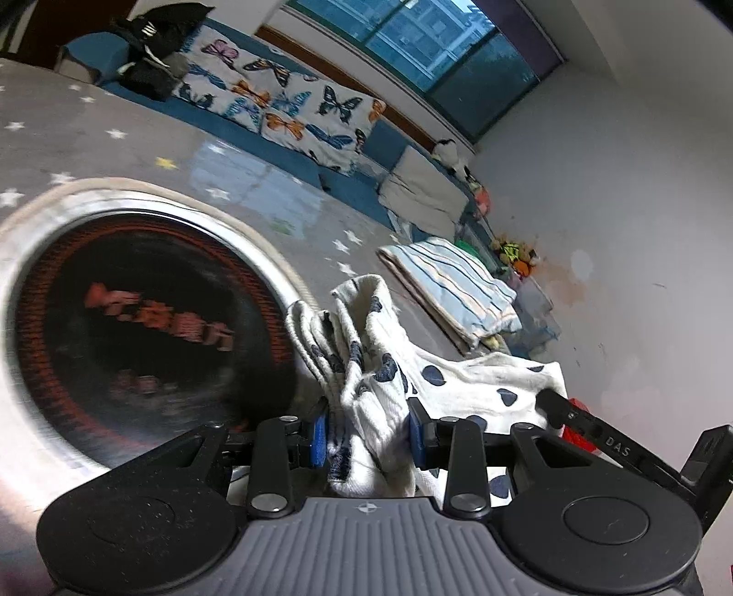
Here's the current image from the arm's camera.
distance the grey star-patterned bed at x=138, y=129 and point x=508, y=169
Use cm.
About 275.8cm, straight-line.
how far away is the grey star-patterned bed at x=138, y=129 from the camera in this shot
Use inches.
That's 11.9in.
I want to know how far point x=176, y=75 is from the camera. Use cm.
About 98.6cm.
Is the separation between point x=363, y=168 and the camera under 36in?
no
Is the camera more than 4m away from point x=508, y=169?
no
